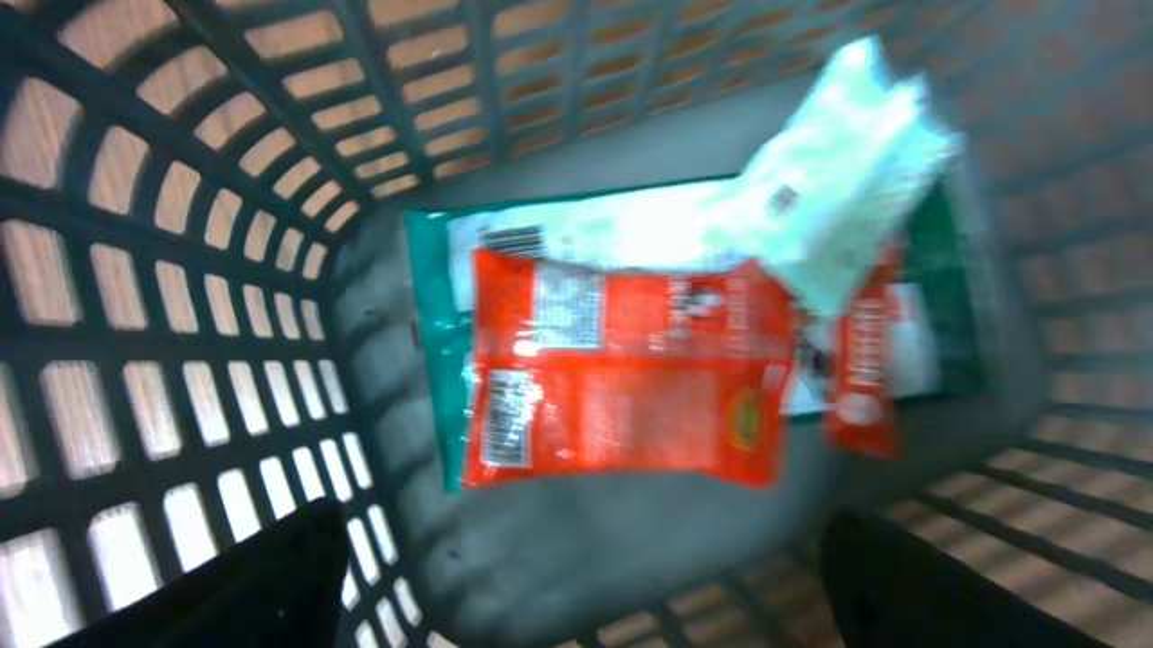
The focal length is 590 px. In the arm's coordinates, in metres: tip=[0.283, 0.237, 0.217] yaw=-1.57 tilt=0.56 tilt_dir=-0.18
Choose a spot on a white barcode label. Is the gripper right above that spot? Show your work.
White barcode label: at (510, 384)
Spot straight below the gripper: (535, 437)
Gap right in the image ≈ -0.011 m
Gap up in the image ≈ 0.023 m
Image right, in the arm's axes = (cos(yaw), sin(yaw)) = (cos(-1.57), sin(-1.57)) = (0.001, -1.000)
Image up, in the arm's axes = (-sin(yaw), cos(yaw)) = (1.000, 0.001)
Move = gap right * image right + gap up * image up = -0.011 * (0.001, -1.000) + 0.023 * (1.000, 0.001) = (0.023, 0.011) m
Target = tip + move = (0.283, 0.237) + (0.023, 0.011) = (0.306, 0.248) m
Length of the move = sqrt(0.023^2 + 0.011^2) = 0.025 m
Lined up (within 0.02 m)? 0.025 >= 0.02, so no
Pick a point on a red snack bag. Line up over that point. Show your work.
Red snack bag: at (635, 360)
Spot straight below the gripper: (535, 437)
Gap right in the image ≈ 0.044 m
Gap up in the image ≈ 0.034 m
Image right, in the arm's axes = (cos(yaw), sin(yaw)) = (cos(-1.57), sin(-1.57)) = (0.001, -1.000)
Image up, in the arm's axes = (-sin(yaw), cos(yaw)) = (1.000, 0.001)
Move = gap right * image right + gap up * image up = 0.044 * (0.001, -1.000) + 0.034 * (1.000, 0.001) = (0.034, -0.044) m
Target = tip + move = (0.283, 0.237) + (0.034, -0.044) = (0.317, 0.193) m
Length of the move = sqrt(0.034^2 + (-0.044)^2) = 0.056 m
Lined up already (within 0.02 m)? 0.056 >= 0.02, so no
